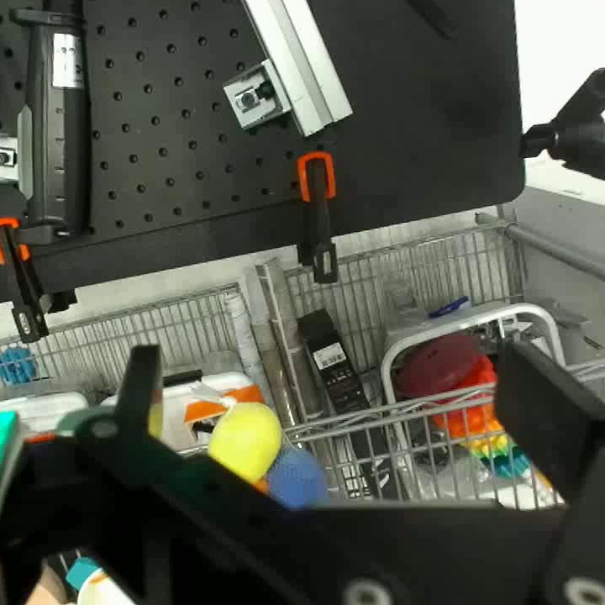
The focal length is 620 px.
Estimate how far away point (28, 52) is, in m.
0.488
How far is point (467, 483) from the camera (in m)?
1.142
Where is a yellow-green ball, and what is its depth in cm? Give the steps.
Position in the image: (246, 435)
Endpoints: (220, 420), (276, 456)
Size in the image = sqrt((276 - 220)^2 + (456 - 420)^2) = 67 px
Real size ≈ 6.3 cm
Distance = focal length * real size / size in the image = 620 * 6.3 / 67 = 58.3 cm
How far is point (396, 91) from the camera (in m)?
0.498
